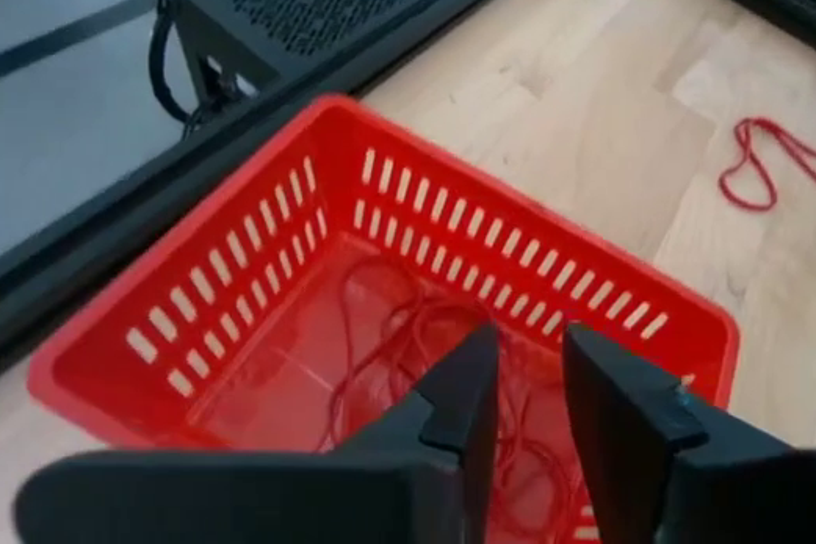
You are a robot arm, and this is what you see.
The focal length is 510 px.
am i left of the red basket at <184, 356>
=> No.
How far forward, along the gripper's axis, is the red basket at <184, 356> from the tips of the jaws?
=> 1.2 in.
